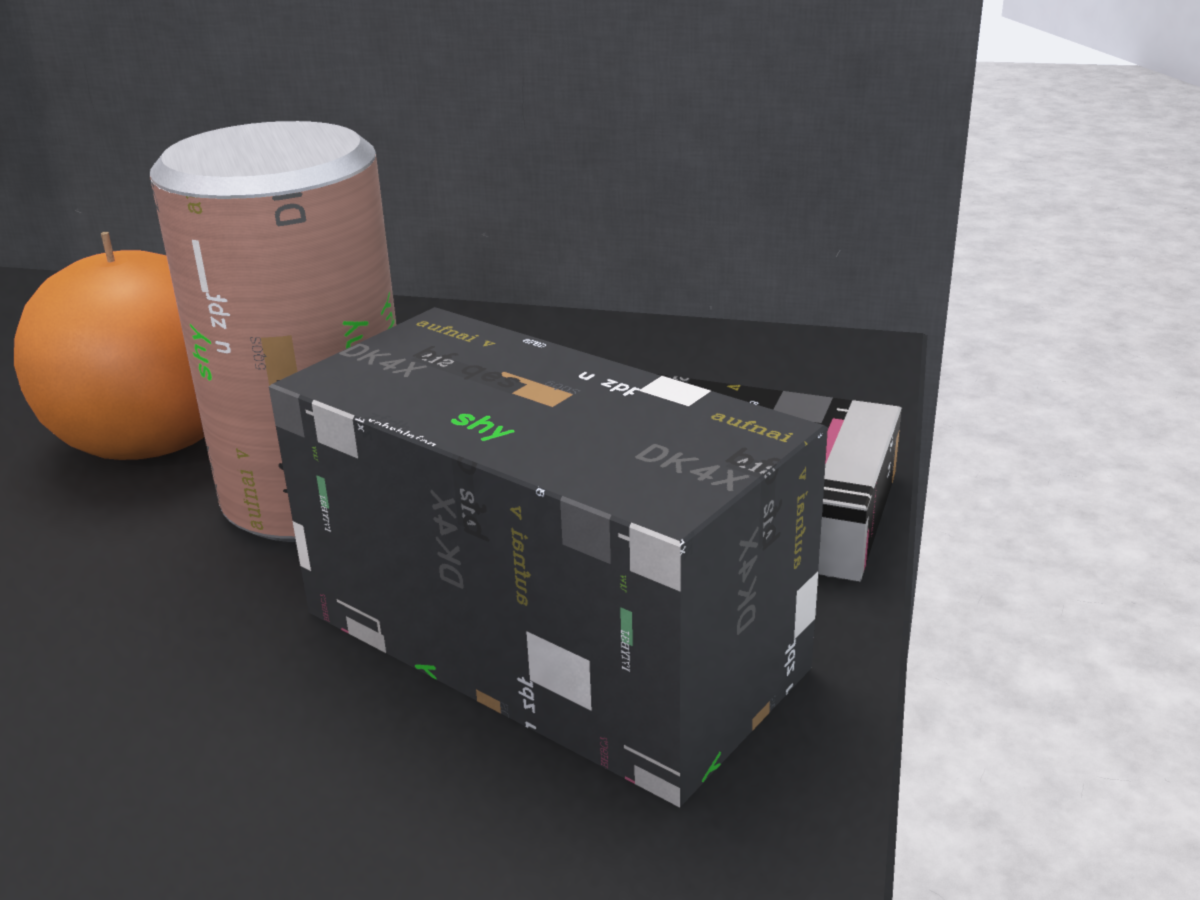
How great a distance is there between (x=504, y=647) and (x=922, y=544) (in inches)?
60.59

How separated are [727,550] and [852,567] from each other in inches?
4.22

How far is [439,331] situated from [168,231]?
8.4 centimetres

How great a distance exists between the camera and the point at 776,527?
301mm

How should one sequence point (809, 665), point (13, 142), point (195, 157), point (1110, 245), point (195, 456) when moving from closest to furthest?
point (809, 665) → point (195, 157) → point (195, 456) → point (13, 142) → point (1110, 245)

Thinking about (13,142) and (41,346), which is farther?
(13,142)

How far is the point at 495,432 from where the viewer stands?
31.0cm

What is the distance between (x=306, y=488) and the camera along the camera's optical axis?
1.140 ft

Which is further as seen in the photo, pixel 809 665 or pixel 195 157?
pixel 195 157

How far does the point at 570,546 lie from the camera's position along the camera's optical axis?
28.8 cm

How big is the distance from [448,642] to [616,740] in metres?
0.056

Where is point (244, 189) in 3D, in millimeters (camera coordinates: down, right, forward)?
(-72, -99, 349)

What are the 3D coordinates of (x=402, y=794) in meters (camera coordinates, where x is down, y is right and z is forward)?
(0.085, -0.049, 0.310)

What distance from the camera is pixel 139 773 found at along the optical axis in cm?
31.9

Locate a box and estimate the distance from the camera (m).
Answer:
(560, 537), 0.289 m

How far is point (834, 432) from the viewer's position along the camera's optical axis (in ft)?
1.334

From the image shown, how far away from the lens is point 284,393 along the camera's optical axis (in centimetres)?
33.5

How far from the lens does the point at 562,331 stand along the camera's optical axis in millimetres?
550
